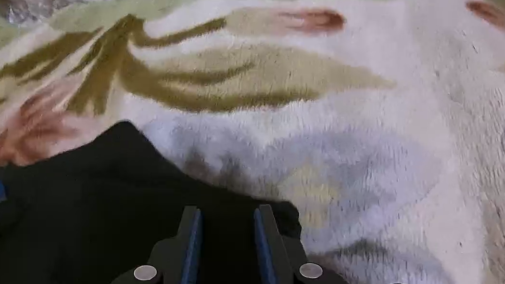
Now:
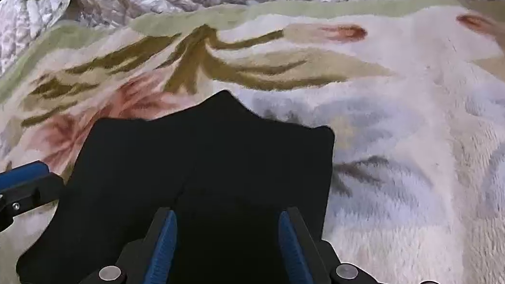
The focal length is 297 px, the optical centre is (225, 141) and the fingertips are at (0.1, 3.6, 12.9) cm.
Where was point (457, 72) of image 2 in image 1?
[484, 85]
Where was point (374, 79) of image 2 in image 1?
[363, 95]
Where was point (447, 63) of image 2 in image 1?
[466, 69]
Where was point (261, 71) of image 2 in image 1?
[190, 79]
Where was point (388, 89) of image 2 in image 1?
[385, 112]
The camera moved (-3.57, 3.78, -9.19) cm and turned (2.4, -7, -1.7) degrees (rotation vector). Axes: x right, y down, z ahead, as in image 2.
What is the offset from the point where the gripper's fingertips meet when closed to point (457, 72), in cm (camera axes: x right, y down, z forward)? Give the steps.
Match in image 1: (484, 85)
Lens distortion: large, but it has little effect on this depth
Corrected for the turn = (484, 85) rotated by (-2.4, 7, 1.7) degrees = (555, 101)
Disparity in x = 555 − 457 = 98 px
Pixels from centre = 555 − 225 = 330 px
Depth = (focal length × move right − pixels from centre × move ahead) ÷ disparity = (297 × (-3.57) − 330 × (-9.19)) ÷ 98 = (-1060.29 − (-3032.7)) ÷ 98 = 1972.41 ÷ 98 = 20.1 cm
Right of the camera ≈ 20.8 cm
Down from the camera ≈ -6.2 cm
Offset = (right, down, depth) − fingertips = (20.8, -6.2, 20.1) − (0.1, 3.6, 12.9) = (20.7, -9.8, 7.2) cm
Between the fingers? no
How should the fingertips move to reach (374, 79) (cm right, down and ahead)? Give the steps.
Match in image 1: (363, 95)
Lens distortion: too large to triangulate
Depth ≈ 23.7 cm
Right of the camera ≈ 13.3 cm
Down from the camera ≈ -5.5 cm
Offset = (right, down, depth) − fingertips = (13.3, -5.5, 23.7) − (0.1, 3.6, 12.9) = (13.2, -9.1, 10.8) cm
Between the fingers? no
